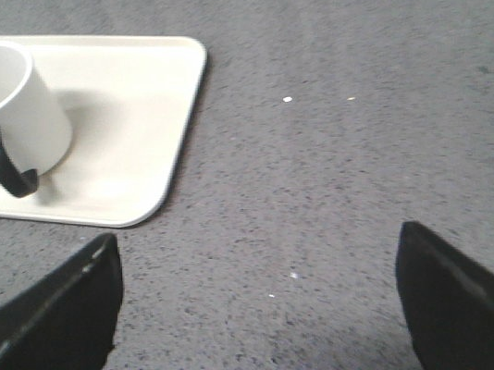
Which side of centre would the white mug appear on in a copy of this photo wrongly mirrored left-to-right twice, right or left?
Answer: left
After flipping this image so left swaps with right, is the white mug on the right or left?
Answer: right
Would lifting the handle straight up in the picture leave it on the right side of the image?
Answer: no
